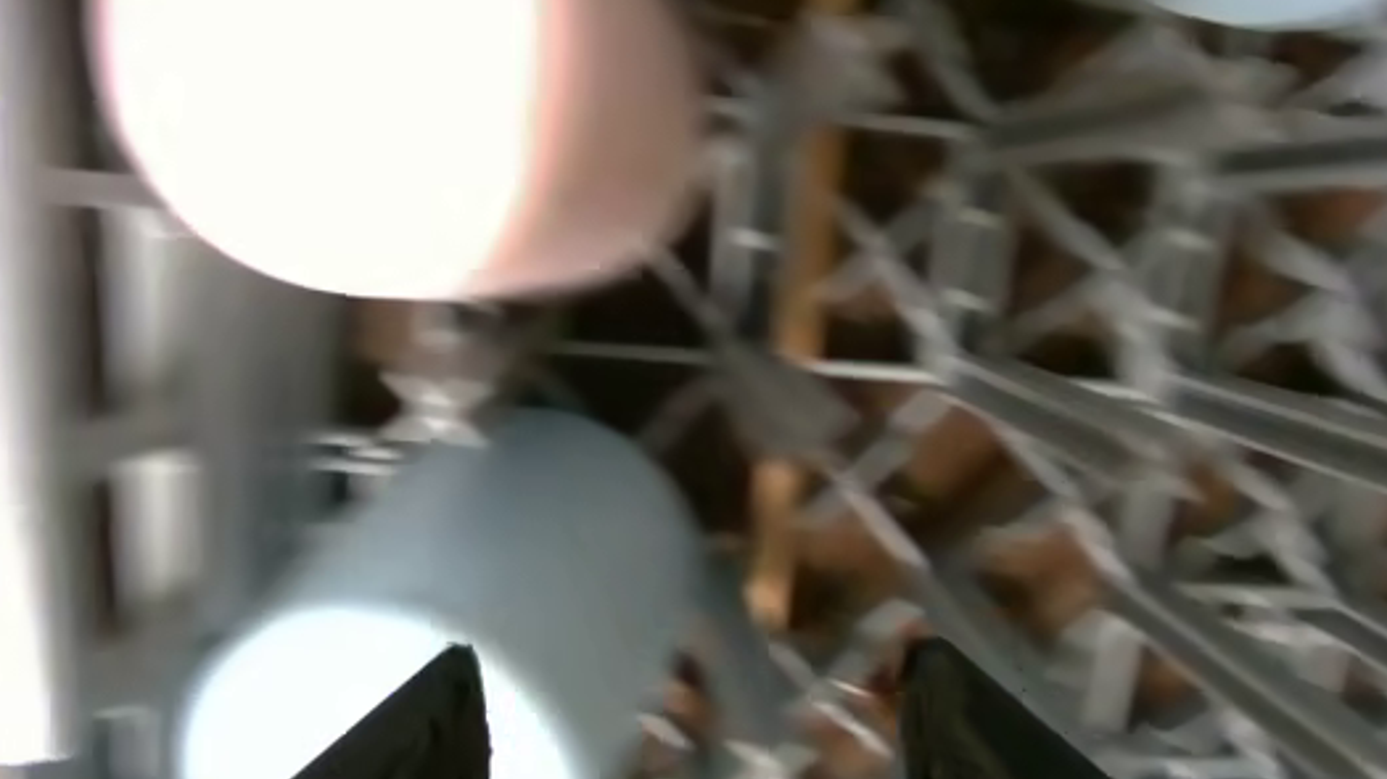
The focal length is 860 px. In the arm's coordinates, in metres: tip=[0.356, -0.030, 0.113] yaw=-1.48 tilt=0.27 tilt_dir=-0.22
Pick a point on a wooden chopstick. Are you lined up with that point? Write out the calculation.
Wooden chopstick: at (804, 278)
Where the gripper would land: (647, 519)
Gap right in the image: about 0.036 m
Gap up in the image: about 0.045 m
Image right, in the arm's axes = (cos(yaw), sin(yaw)) = (cos(-1.48), sin(-1.48)) = (0.091, -0.996)
Image up, in the arm's axes = (-sin(yaw), cos(yaw)) = (0.996, 0.091)
Move = gap right * image right + gap up * image up = 0.036 * (0.091, -0.996) + 0.045 * (0.996, 0.091) = (0.048, -0.032) m
New position = tip + move = (0.356, -0.030) + (0.048, -0.032) = (0.404, -0.062) m
Length of the move = sqrt(0.048^2 + (-0.032)^2) = 0.058 m
Lined up (within 0.02 m)? 0.058 >= 0.02, so no
